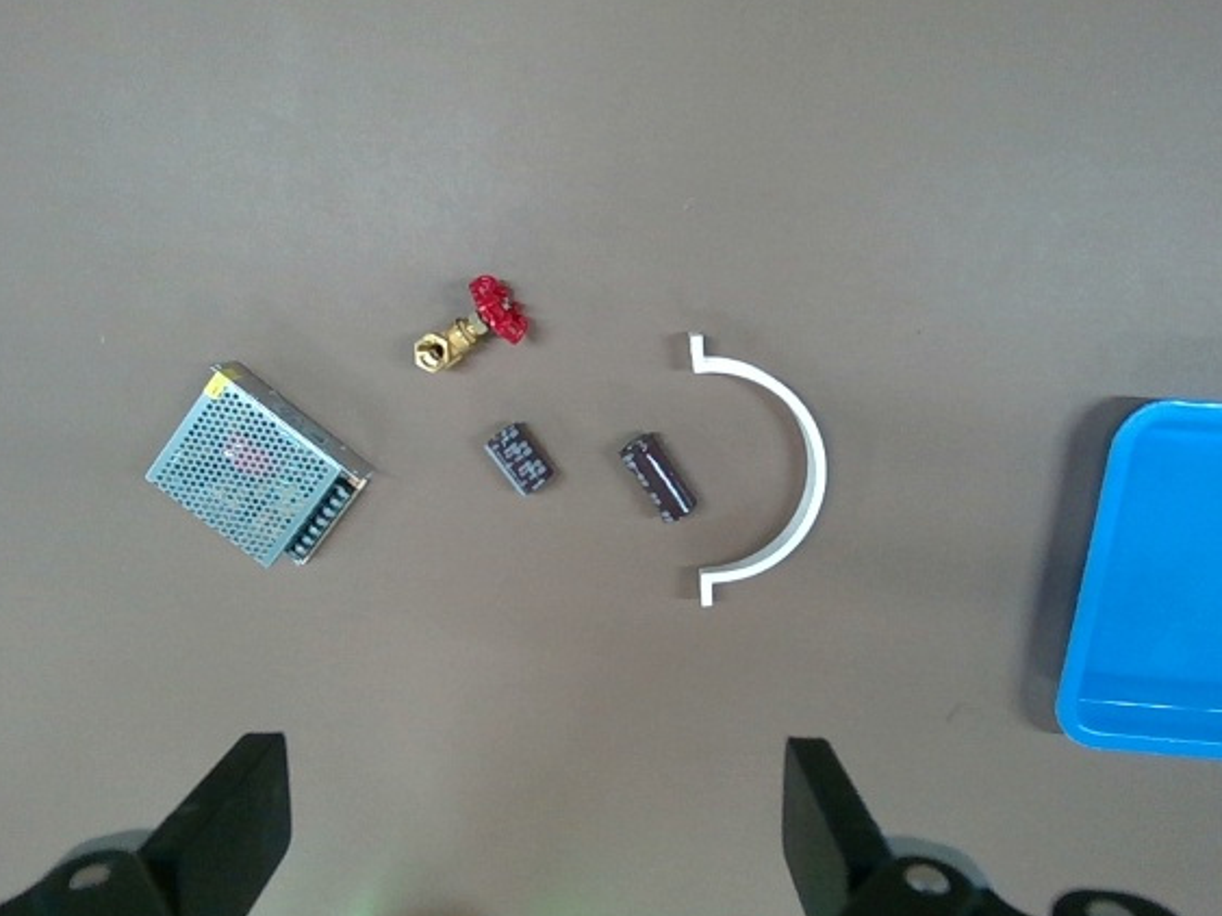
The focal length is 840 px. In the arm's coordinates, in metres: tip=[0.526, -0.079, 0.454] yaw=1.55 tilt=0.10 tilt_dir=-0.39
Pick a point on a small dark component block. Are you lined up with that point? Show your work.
Small dark component block: pixel (647, 461)
Where the gripper would land: (597, 435)
Gap right in the image ≈ 0.036 m
Gap up in the image ≈ -0.014 m
Image right, in the arm's axes = (cos(yaw), sin(yaw)) = (cos(1.55), sin(1.55)) = (0.021, 1.000)
Image up, in the arm's axes = (-sin(yaw), cos(yaw)) = (-1.000, 0.021)
Move = gap right × image right + gap up × image up = 0.036 × (0.021, 1.000) + (-0.014) × (-1.000, 0.021) = (0.015, 0.036) m
New position = tip + move = (0.526, -0.079) + (0.015, 0.036) = (0.541, -0.043) m
Distance to move = √(0.015² + 0.036²) = 0.039 m
Lined up (within 0.02 m)? 0.039 ≥ 0.02, so no
